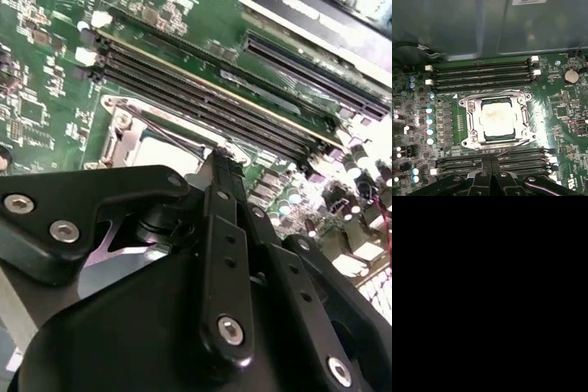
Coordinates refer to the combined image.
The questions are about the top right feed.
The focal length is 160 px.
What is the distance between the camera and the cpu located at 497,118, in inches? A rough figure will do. About 9 in from the camera.
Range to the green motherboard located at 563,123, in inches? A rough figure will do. The green motherboard located at 563,123 sits about 9 in away.
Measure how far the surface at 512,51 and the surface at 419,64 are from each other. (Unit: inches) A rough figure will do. Around 5 in.
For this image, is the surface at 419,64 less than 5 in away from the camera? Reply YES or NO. NO
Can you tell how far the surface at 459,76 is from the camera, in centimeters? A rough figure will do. Close to 23 cm.
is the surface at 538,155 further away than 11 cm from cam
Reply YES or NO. YES
